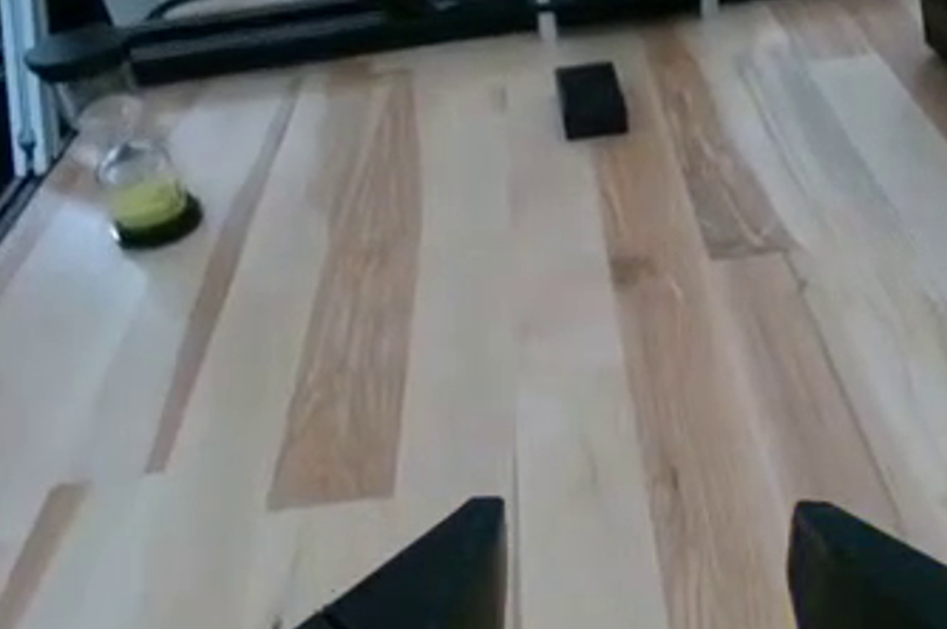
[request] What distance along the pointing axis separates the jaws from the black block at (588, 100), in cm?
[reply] 42.7
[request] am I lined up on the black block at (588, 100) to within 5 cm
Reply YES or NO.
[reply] YES
